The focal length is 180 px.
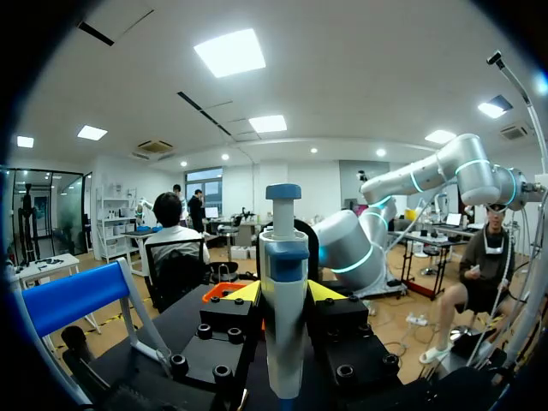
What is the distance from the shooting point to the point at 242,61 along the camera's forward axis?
4.255ft

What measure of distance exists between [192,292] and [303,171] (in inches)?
197.82

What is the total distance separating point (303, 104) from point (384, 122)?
5.212 ft

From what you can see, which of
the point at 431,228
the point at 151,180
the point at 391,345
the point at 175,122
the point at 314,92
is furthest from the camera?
the point at 151,180

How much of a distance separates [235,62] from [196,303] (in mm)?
2001

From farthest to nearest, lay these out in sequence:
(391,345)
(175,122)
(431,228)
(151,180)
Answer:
(151,180) > (431,228) > (175,122) > (391,345)

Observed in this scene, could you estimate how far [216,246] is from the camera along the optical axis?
487.7 cm

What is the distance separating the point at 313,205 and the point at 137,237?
4.52 metres

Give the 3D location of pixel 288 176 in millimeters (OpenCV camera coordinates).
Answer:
(187, -1113, 5363)

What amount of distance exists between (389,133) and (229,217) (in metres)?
4.96

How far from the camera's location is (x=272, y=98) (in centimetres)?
219.8

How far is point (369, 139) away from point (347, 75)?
91.50 inches

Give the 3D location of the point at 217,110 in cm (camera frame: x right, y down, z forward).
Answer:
(-99.6, -160.0, 233.8)

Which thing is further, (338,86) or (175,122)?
(175,122)

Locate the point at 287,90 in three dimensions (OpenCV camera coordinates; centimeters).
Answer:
(5.9, -163.0, 199.4)

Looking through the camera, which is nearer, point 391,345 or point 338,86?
point 391,345

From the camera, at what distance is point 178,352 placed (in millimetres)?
311

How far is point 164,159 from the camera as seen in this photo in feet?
12.80

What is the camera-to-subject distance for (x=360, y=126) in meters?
3.00

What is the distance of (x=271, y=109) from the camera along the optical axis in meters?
2.51

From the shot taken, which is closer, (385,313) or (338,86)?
(385,313)

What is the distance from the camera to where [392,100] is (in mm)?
1920

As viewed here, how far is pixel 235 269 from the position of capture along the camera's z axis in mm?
1870
